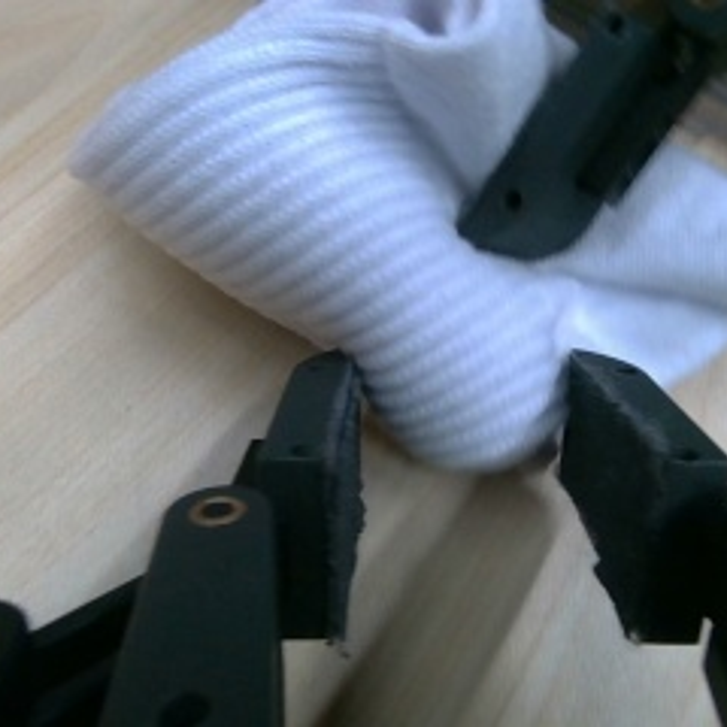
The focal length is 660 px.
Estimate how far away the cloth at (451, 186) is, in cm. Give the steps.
Actual span ≈ 5.5 cm
Endpoints: (317, 340), (572, 48)
Span in the image = √((572 − 317)² + (340 − 48)²) = 388 px
Distance from the camera = focal length × actual span / span in the image = 660 × 5.5 / 388 = 9.4 cm
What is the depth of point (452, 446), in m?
0.094
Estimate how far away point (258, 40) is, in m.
0.087
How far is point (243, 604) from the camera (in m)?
0.053
